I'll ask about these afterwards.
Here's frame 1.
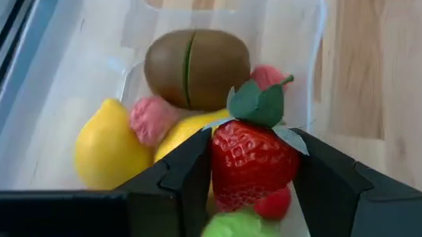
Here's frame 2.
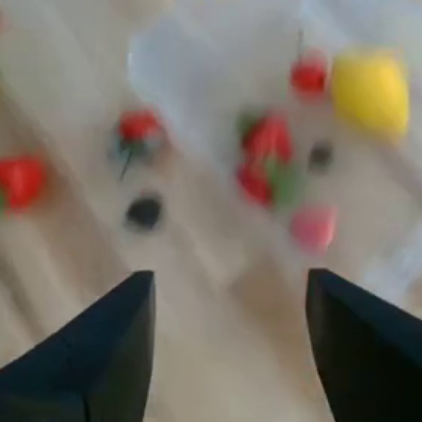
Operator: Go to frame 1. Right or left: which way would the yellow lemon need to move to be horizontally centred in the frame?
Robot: Right.
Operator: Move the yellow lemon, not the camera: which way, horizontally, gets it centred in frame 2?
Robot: Left.
